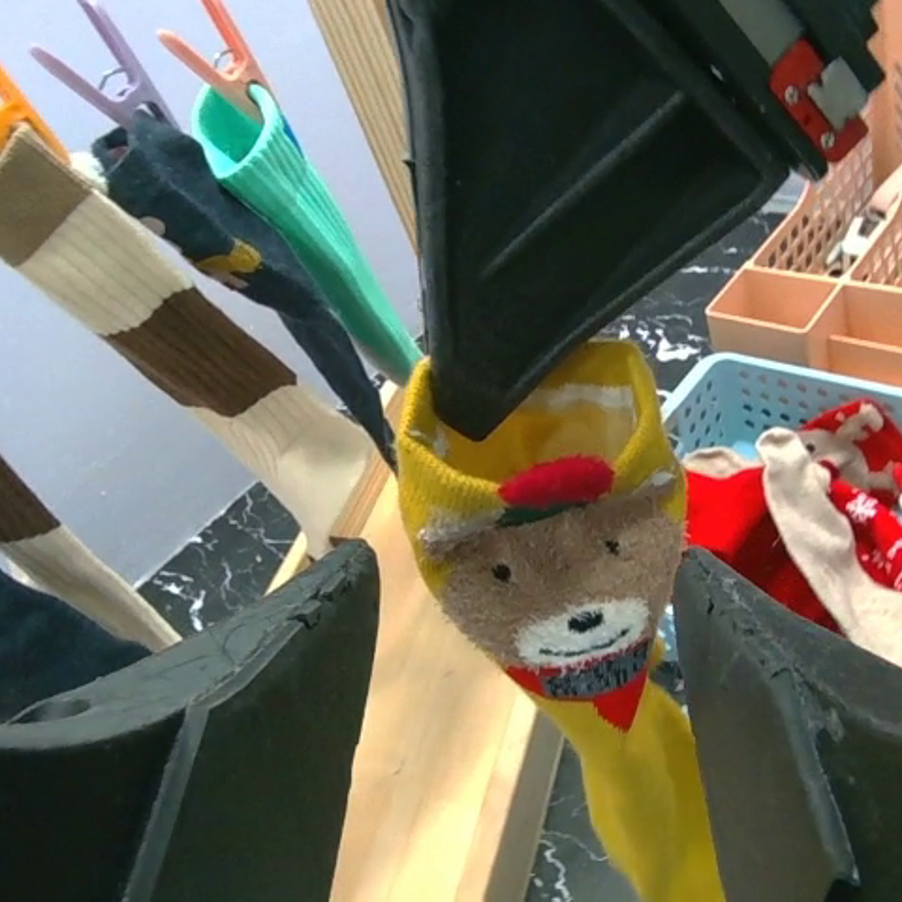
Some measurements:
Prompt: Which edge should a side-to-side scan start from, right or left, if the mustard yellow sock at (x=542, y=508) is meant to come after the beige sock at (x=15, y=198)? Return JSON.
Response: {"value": "left"}

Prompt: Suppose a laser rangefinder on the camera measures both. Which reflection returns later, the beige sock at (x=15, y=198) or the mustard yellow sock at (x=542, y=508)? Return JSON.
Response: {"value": "the beige sock"}

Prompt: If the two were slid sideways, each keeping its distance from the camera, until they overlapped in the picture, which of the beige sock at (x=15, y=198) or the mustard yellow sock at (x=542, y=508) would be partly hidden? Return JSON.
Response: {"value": "the beige sock"}

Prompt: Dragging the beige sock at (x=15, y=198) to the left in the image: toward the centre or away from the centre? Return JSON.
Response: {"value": "away from the centre"}

